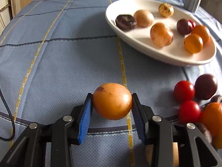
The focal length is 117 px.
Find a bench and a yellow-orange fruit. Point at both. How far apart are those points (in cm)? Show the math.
Bench: at (56, 56), depth ~ 18.5 cm
Yellow-orange fruit: at (112, 104), depth ~ 10.0 cm
Offset in the image plane ~ 10.8 cm
Depth offset = 18.5 - 10.0 = 8.5 cm
Distance = sqrt(offset in the image plane**2 + depth offset**2) = sqrt(10.8**2 + 8.5**2) = 13.7 cm
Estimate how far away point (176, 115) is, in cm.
12.6
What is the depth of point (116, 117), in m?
0.102
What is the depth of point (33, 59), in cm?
17.8
